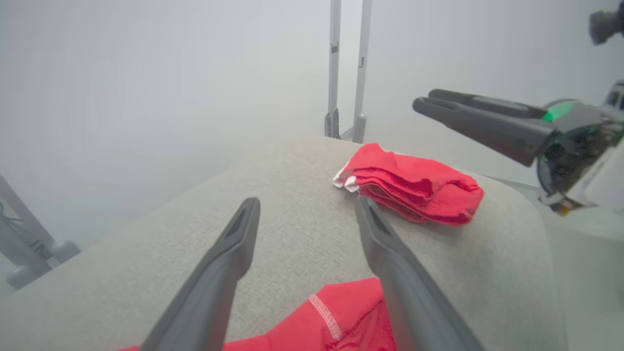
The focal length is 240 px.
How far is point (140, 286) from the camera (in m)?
0.230
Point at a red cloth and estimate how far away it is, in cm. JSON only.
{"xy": [412, 184], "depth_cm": 26.9}
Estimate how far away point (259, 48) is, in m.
0.684
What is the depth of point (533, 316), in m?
0.205
